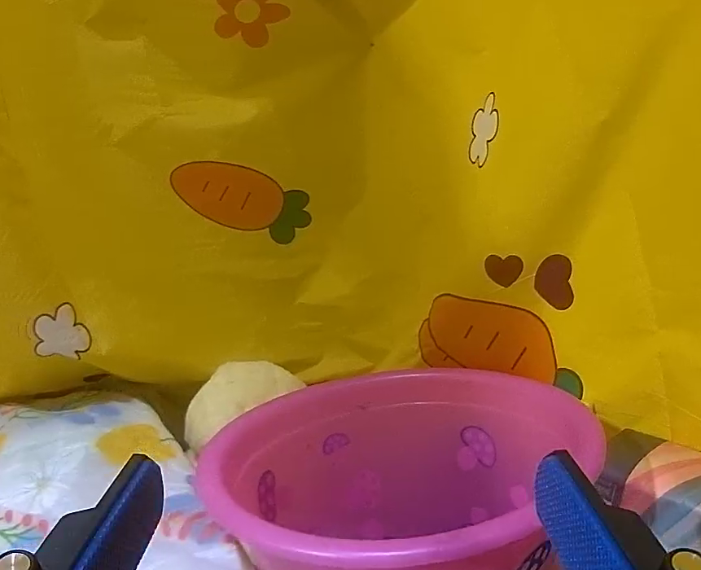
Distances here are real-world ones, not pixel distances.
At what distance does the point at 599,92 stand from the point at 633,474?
293 mm

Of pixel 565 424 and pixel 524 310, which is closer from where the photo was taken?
pixel 565 424

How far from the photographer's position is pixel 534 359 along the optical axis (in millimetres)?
470

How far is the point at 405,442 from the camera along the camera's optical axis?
0.395 meters

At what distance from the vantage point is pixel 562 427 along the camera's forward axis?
11.46 inches

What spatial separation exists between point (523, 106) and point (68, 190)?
45.7 centimetres

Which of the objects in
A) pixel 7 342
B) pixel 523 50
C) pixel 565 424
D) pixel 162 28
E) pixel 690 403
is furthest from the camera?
pixel 162 28

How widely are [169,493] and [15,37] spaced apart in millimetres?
496

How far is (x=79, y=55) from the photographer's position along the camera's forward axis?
485 mm

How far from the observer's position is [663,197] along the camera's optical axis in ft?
1.069

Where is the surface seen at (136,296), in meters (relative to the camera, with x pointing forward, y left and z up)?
(0.518, 0.235, -0.010)

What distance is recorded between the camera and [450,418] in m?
0.386

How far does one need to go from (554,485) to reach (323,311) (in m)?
0.544

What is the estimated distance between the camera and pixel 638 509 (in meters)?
0.295

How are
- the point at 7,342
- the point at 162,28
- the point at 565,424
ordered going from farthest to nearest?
the point at 162,28
the point at 7,342
the point at 565,424

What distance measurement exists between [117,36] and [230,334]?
391 mm

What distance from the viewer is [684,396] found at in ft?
1.095

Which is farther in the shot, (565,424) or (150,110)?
(150,110)

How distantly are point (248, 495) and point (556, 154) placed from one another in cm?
35.4

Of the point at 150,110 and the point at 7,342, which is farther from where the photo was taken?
the point at 150,110

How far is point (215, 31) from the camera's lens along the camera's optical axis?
0.507 meters

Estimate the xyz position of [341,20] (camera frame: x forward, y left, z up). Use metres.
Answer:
(0.538, 0.010, 0.314)

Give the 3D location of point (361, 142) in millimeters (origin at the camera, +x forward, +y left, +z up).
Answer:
(597, -13, 174)
